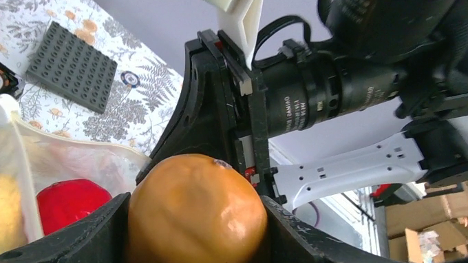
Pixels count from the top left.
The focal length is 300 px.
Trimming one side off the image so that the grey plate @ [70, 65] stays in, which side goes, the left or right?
Right
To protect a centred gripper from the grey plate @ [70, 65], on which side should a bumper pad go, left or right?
Left
